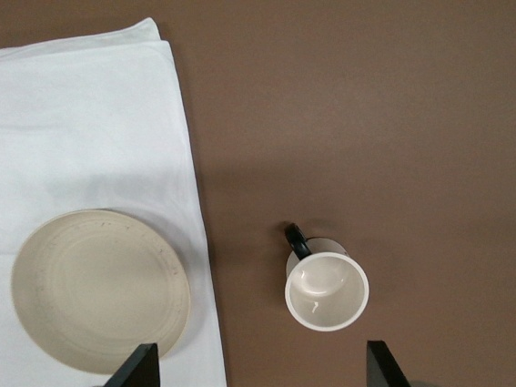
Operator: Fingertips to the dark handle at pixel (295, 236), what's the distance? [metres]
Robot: roughly 0.258 metres
